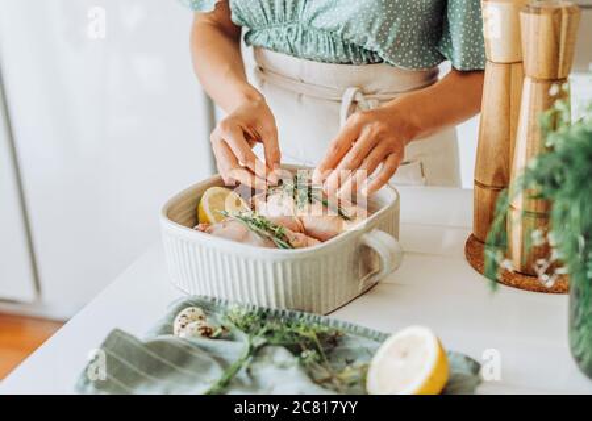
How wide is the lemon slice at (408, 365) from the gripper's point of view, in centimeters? roughly 5.6 cm
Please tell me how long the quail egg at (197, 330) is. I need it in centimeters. roughly 3.5 cm
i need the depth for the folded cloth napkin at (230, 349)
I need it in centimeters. roughly 114.0 cm
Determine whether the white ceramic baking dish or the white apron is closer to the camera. the white ceramic baking dish
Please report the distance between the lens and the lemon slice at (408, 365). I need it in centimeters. roughly 107.6 cm
